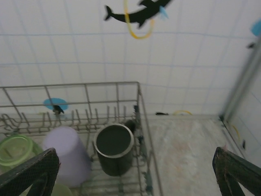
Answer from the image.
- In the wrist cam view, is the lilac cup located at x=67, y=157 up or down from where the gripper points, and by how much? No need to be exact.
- Nudge it 15 centimetres down.
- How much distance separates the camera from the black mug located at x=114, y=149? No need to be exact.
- Approximately 31 centimetres.
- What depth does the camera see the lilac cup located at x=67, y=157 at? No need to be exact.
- 28 centimetres.
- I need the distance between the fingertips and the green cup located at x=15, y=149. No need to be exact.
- 34 centimetres away.
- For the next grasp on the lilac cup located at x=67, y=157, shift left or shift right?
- Going by the photo, left.
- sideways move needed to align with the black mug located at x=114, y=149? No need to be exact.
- Estimate: 4 centimetres left.
